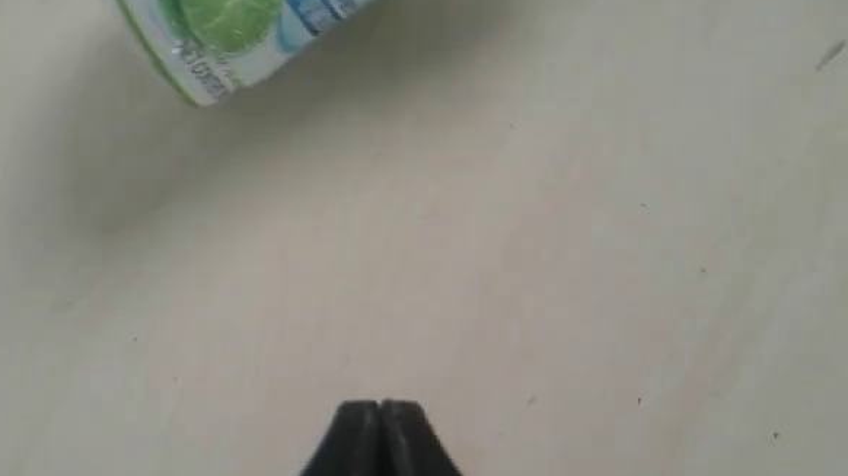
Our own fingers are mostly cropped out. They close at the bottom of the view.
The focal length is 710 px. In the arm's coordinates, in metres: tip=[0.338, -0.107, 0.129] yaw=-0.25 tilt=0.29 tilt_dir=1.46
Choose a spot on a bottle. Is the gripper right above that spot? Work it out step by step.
Bottle: at (217, 15)
Where the gripper would land: (400, 318)
Offset right in the image ≈ -0.053 m
Offset up in the image ≈ 0.098 m
Image right, in the arm's axes = (cos(yaw), sin(yaw)) = (cos(-0.25), sin(-0.25)) = (0.969, -0.247)
Image up, in the arm's axes = (-sin(yaw), cos(yaw)) = (0.247, 0.969)
Move = offset right × image right + offset up × image up = -0.053 × (0.969, -0.247) + 0.098 × (0.247, 0.969) = (-0.027, 0.108) m
New position = tip + move = (0.338, -0.107) + (-0.027, 0.108) = (0.311, 0.001) m
Length of the move = √((-0.027)² + 0.108²) = 0.111 m
Lined up (within 0.02 m)? 0.111 ≥ 0.02, so no
